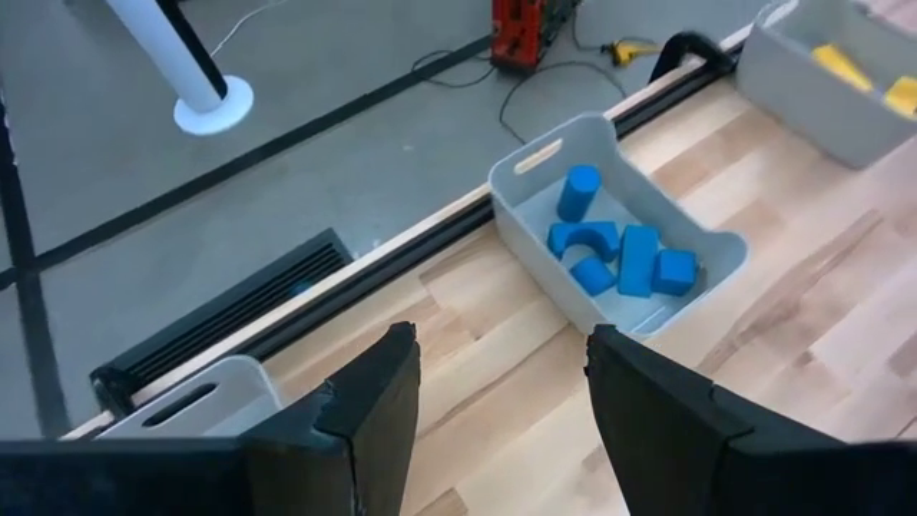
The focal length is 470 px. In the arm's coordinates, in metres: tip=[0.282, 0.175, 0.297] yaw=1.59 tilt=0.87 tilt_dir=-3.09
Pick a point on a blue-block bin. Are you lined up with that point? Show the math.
Blue-block bin: at (533, 151)
Spot straight below the gripper: (489, 472)
Error right in the image ≈ 0.048 m
Error up in the image ≈ 0.266 m
Image right, in the arm's axes = (cos(yaw), sin(yaw)) = (cos(1.59), sin(1.59)) = (-0.019, 1.000)
Image up, in the arm's axes = (-sin(yaw), cos(yaw)) = (-1.000, -0.019)
Move = error right × image right + error up × image up = 0.048 × (-0.019, 1.000) + 0.266 × (-1.000, -0.019) = (-0.267, 0.043) m
Goal = tip + move = (0.282, 0.175) + (-0.267, 0.043) = (0.015, 0.218) m
Distance to move = √((-0.267)² + 0.043²) = 0.270 m
Lined up (within 0.02 m)? 0.270 ≥ 0.02, so no
